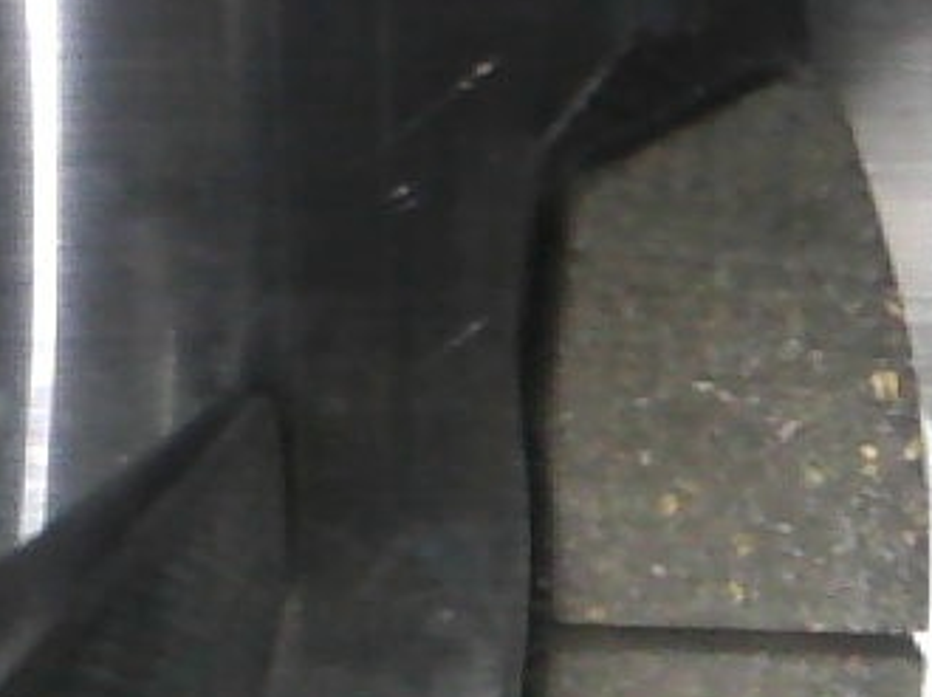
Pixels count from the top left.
Operator: Where is the thin cross groove at (732, 639) vertically relative to where my hand is pointing, in the wrist camera image?
Robot: 18 millimeters down
Operator: How far to the left or right of where the gripper is pointing is the thin cross groove at (732, 639)?
Robot: 6 millimeters to the right
